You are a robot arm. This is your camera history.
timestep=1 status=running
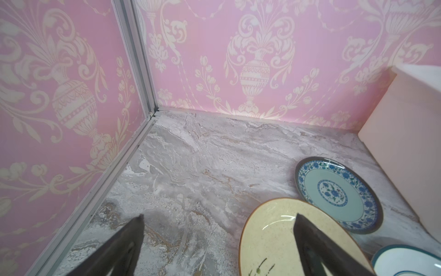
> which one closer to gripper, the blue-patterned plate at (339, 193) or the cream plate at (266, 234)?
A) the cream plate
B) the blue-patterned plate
A
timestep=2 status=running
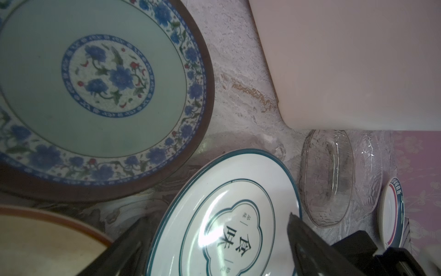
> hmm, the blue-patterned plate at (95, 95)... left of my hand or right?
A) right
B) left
B
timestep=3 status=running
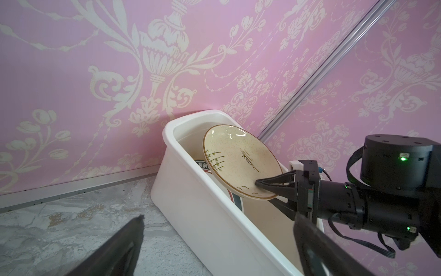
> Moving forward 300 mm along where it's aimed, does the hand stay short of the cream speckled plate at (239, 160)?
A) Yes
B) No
B
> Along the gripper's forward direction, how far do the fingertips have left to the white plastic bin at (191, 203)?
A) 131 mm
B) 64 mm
A
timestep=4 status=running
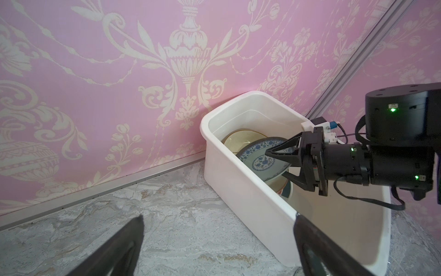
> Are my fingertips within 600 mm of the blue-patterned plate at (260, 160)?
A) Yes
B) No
A
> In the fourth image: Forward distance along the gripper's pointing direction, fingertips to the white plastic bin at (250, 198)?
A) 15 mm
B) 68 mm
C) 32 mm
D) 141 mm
D
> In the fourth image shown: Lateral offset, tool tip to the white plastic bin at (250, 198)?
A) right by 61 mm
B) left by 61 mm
A
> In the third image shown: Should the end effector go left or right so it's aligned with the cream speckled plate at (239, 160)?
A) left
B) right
B
